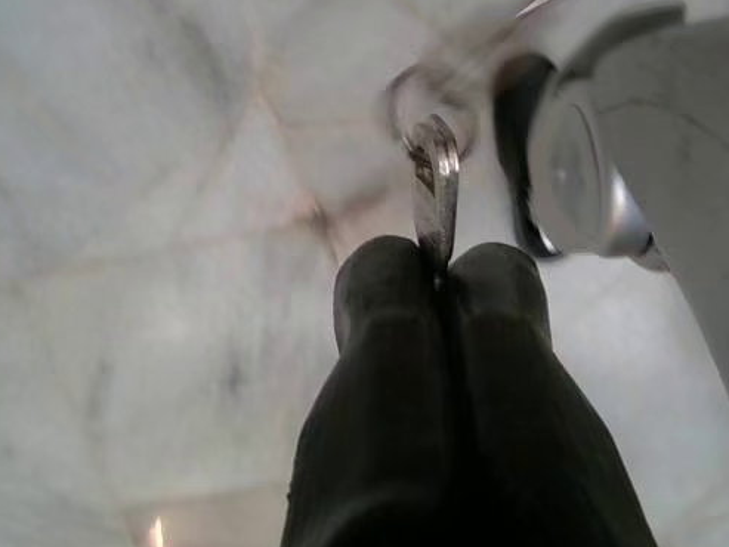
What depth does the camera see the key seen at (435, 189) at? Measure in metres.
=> 0.086 m
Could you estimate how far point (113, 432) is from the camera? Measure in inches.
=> 30.2 in
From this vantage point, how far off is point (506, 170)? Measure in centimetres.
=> 58.5 cm
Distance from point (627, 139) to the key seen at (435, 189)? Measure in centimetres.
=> 14.3 cm
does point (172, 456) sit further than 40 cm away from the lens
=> yep
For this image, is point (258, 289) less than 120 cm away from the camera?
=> yep
